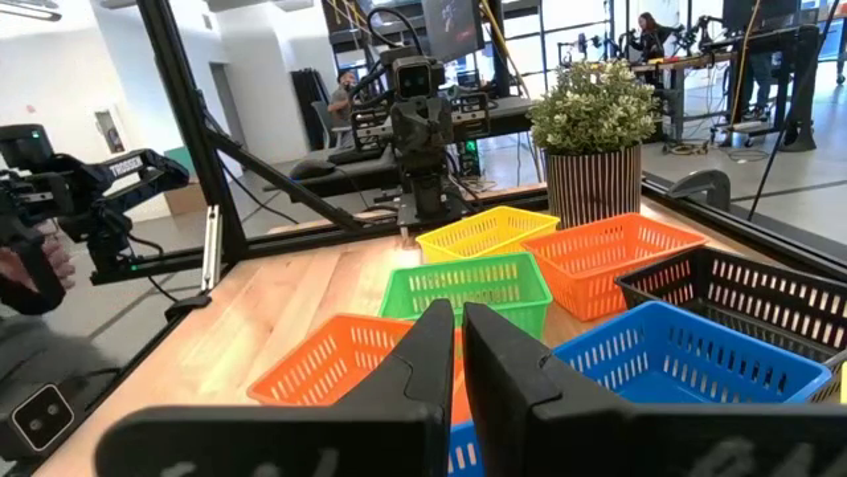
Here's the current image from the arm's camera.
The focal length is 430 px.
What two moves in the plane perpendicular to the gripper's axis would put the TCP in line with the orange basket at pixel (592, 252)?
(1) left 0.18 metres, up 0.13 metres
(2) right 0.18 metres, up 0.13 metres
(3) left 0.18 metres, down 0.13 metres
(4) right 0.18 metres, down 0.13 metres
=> (4) right 0.18 metres, down 0.13 metres
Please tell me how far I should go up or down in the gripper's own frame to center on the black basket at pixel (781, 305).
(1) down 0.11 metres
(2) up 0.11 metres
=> (1) down 0.11 metres
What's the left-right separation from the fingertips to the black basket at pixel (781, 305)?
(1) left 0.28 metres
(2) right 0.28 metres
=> (2) right 0.28 metres
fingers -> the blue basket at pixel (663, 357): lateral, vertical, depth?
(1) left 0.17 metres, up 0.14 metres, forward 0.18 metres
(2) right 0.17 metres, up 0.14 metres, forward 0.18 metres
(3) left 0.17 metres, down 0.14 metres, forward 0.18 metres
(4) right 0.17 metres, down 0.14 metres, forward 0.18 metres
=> (4) right 0.17 metres, down 0.14 metres, forward 0.18 metres
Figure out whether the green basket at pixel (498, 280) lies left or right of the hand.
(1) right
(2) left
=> (1) right
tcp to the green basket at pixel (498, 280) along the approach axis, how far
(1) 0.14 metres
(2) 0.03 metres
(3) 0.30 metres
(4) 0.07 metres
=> (3) 0.30 metres
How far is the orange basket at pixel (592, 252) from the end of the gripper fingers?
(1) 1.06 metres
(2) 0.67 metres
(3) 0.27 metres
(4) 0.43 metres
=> (4) 0.43 metres
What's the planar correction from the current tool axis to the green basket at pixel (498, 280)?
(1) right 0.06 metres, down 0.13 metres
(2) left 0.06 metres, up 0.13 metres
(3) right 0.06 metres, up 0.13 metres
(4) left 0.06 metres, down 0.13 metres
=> (1) right 0.06 metres, down 0.13 metres
